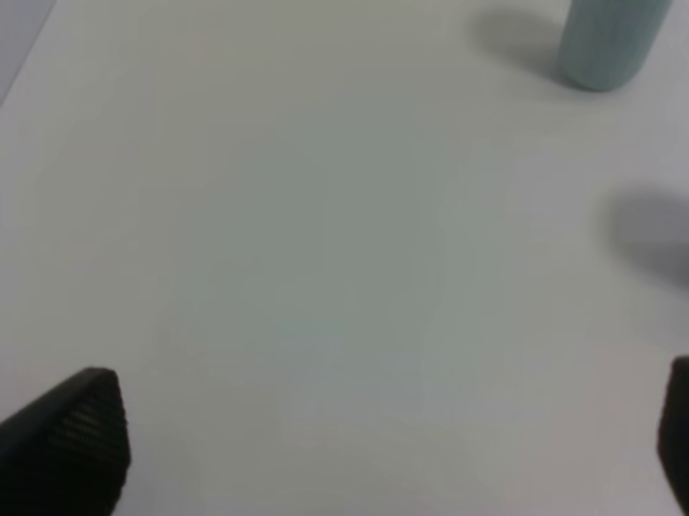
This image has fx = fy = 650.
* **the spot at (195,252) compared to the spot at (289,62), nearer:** spot at (195,252)
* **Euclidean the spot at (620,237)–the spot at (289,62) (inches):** 9.9
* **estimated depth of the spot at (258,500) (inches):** 11.7
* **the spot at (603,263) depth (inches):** 14.4
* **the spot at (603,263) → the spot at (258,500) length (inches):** 8.7
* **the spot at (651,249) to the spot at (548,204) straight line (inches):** 2.4
